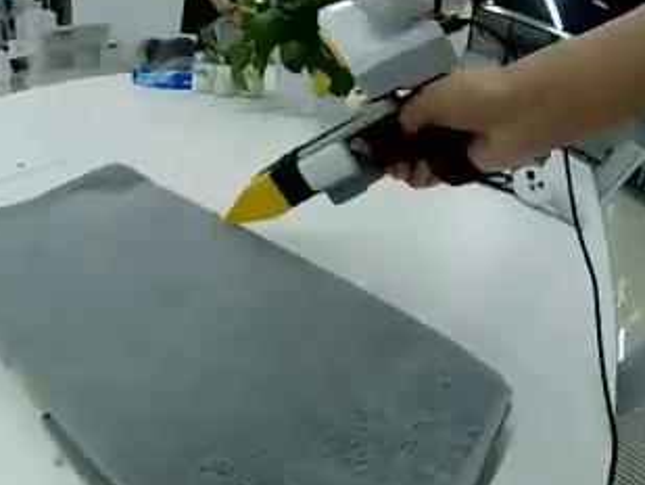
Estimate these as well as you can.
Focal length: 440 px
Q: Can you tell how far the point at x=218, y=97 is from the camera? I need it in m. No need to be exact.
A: about 0.85 m
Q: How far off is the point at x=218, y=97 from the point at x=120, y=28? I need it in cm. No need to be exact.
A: about 263 cm
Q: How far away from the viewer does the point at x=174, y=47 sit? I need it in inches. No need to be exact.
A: about 35 in
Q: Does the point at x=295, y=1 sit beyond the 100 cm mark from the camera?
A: no
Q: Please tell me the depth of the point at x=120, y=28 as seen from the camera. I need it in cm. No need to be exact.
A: about 278 cm
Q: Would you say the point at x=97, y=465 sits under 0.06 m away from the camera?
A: no
